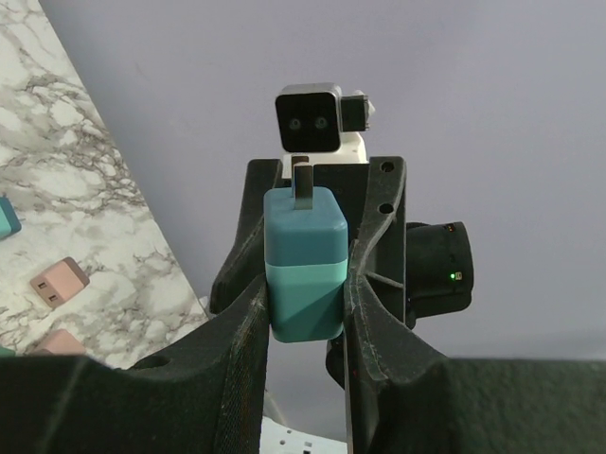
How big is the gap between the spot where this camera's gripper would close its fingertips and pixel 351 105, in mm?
158

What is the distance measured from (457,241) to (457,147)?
0.36 m

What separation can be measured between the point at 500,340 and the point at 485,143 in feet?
1.09

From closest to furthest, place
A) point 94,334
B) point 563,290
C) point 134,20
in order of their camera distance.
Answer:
point 94,334
point 563,290
point 134,20

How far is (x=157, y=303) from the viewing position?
64.0cm

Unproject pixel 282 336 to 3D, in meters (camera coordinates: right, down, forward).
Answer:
(-0.007, 0.037, 0.137)

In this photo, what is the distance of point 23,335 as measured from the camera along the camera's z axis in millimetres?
444

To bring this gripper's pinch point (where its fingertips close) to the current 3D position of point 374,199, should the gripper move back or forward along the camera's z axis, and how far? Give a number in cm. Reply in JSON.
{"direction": "forward", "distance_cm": 7.6}

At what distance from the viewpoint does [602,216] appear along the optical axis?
590 millimetres

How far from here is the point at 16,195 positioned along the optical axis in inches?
19.84

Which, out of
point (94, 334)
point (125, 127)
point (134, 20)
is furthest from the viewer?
point (125, 127)

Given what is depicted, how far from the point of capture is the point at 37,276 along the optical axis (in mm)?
472

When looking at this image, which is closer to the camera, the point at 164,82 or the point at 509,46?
the point at 509,46

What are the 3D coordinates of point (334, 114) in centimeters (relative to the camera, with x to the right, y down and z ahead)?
(2.1, -7.2, 26.5)

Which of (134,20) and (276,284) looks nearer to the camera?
(276,284)

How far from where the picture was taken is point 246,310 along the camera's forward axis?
10.6 cm

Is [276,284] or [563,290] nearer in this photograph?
[276,284]

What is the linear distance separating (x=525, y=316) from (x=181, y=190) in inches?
24.78

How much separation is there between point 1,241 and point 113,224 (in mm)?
167

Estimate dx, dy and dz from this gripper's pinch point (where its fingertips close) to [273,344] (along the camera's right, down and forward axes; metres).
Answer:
(-0.058, 0.205, 0.636)

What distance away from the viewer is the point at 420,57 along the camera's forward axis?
60.1 cm

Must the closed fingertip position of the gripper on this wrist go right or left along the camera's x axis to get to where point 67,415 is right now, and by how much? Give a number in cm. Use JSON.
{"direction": "left", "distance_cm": 2.2}

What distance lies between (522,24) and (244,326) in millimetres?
642

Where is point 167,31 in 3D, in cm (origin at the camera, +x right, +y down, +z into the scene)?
(-22.1, -31.9, 68.5)

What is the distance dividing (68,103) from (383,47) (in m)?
0.48

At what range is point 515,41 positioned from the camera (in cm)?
56.5

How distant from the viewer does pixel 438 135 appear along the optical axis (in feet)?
2.04
